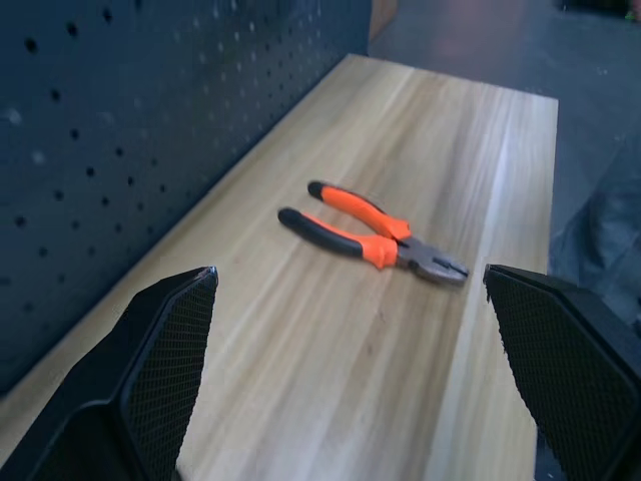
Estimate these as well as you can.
the spot at pixel 91,257 depth estimate = 258mm.
range to the pliers at 380,251 = 297mm.
range offset the spot at pixel 516,100 behind the spot at pixel 543,395 = 401mm.
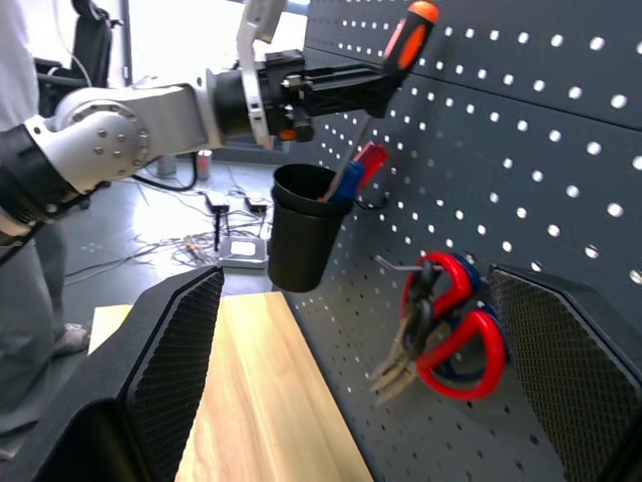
the person at 29,302 depth estimate = 894mm.
range to the spot at pixel 332,205 = 357mm.
range offset the spot at pixel 303,369 behind the spot at pixel 437,65 = 245mm.
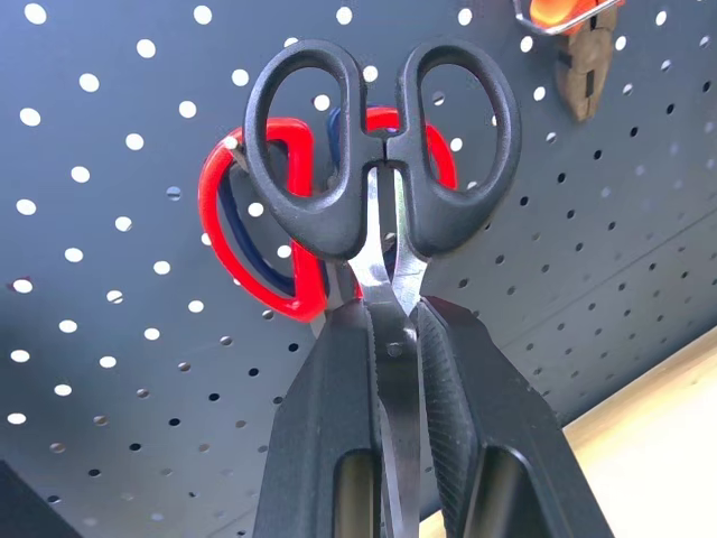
the black-handled scissors at 381,156 depth estimate = 88mm.
range to the spot at pixel 629,28 = 191mm.
range offset the spot at pixel 654,226 behind the spot at pixel 533,415 = 193mm.
